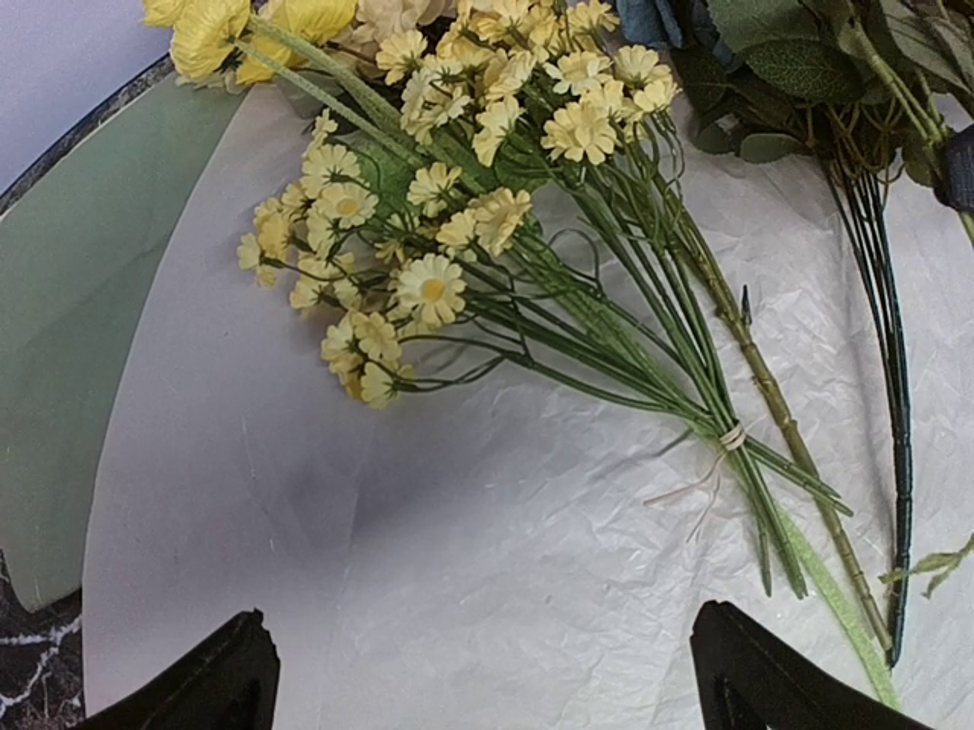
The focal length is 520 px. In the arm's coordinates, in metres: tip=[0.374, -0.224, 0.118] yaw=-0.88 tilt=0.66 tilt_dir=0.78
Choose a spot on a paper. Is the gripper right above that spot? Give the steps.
Paper: at (454, 558)
Spot straight below the gripper: (502, 569)
Gap right in the image ~ -0.019 m
Gap up in the image ~ 0.004 m
Image right, in the arm's axes = (cos(yaw), sin(yaw)) = (cos(-0.88), sin(-0.88)) = (0.637, -0.771)
Image up, in the arm's axes = (-sin(yaw), cos(yaw)) = (0.771, 0.637)
Move = gap right * image right + gap up * image up = -0.019 * (0.637, -0.771) + 0.004 * (0.771, 0.637) = (-0.009, 0.017) m
Target = tip + move = (0.374, -0.224) + (-0.009, 0.017) = (0.365, -0.207) m
Distance to move = sqrt((-0.009)**2 + 0.017**2) = 0.019 m
Lined up (within 0.02 m)? 0.019 < 0.02, so yes
